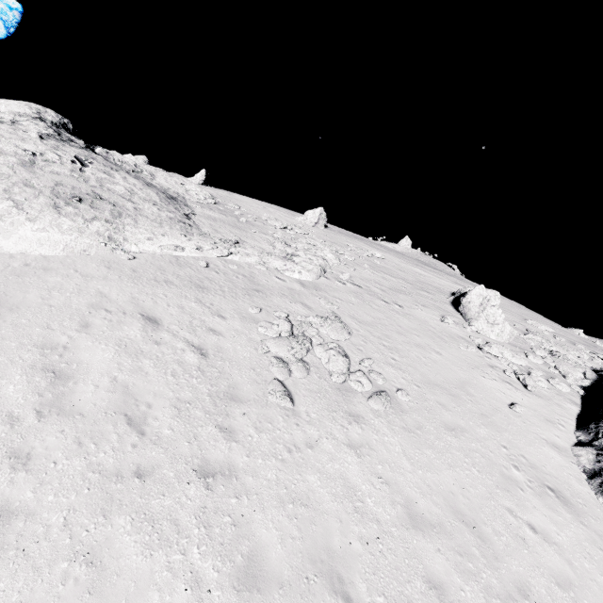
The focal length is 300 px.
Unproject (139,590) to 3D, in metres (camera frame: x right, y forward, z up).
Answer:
(-2.75, 5.13, -4.92)

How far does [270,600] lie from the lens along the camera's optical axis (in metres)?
5.55

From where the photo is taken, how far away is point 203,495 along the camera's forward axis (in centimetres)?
662

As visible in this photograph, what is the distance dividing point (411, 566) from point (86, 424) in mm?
8125

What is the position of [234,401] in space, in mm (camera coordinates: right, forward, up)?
(-1999, 8945, -2977)

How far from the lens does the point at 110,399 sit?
7812mm

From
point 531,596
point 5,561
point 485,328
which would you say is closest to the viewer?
point 5,561

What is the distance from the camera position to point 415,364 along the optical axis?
13.8 meters

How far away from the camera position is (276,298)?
15.3 meters

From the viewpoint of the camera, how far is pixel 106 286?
11.7 meters

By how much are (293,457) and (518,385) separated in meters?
13.0

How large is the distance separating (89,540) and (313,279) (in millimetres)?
15364

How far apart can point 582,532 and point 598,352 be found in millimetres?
21285

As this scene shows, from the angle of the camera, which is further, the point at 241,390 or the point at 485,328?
the point at 485,328

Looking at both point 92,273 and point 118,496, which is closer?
point 118,496

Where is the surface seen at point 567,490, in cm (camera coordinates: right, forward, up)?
(888, 1006, -630)

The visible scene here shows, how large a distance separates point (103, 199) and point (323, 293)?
510 inches

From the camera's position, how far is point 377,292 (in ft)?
67.3

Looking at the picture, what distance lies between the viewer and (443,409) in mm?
11656

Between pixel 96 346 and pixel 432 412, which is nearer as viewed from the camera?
pixel 96 346

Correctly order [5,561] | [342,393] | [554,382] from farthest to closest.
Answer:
[554,382]
[342,393]
[5,561]

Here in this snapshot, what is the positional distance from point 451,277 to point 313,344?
29635mm

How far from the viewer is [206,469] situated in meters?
7.09
